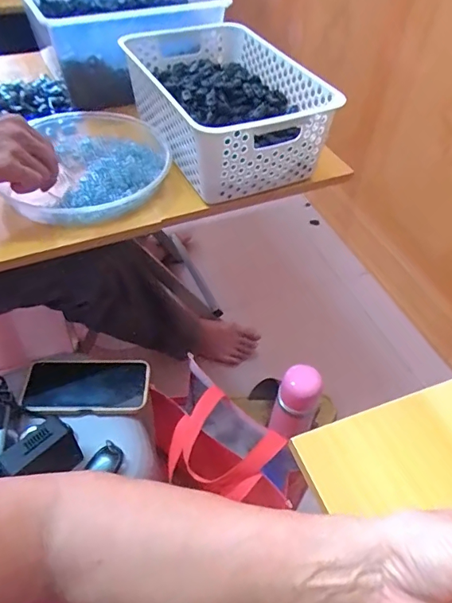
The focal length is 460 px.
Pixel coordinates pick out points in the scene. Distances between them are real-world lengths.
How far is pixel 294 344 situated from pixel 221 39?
75.5cm

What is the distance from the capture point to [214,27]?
70.9cm

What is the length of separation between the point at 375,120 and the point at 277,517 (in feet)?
3.20

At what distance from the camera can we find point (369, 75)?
3.343ft

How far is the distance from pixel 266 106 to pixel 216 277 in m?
0.69

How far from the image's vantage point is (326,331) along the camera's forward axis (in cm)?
120.9

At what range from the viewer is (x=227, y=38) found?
0.71 meters

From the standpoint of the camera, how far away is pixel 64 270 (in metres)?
0.60

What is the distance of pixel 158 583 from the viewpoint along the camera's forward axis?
0.27 metres

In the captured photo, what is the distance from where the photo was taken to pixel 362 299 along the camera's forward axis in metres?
1.18

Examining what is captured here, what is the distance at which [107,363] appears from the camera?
0.65 m

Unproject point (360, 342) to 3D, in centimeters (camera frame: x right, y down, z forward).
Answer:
(34.8, 10.6, 118.2)

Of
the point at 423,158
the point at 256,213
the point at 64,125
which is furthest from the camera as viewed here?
the point at 256,213

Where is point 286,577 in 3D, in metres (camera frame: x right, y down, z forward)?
(0.034, 0.157, 0.259)

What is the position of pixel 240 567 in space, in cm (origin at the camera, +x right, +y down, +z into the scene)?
(0.9, 15.4, 26.4)

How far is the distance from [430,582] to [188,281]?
1.01m

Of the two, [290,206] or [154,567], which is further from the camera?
[290,206]

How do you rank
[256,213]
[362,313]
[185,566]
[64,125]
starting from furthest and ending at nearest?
[256,213]
[362,313]
[64,125]
[185,566]

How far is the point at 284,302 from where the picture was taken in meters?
1.25

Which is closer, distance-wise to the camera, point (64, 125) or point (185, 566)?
point (185, 566)

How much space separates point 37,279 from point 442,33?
0.84 meters

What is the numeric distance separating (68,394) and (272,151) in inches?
16.17
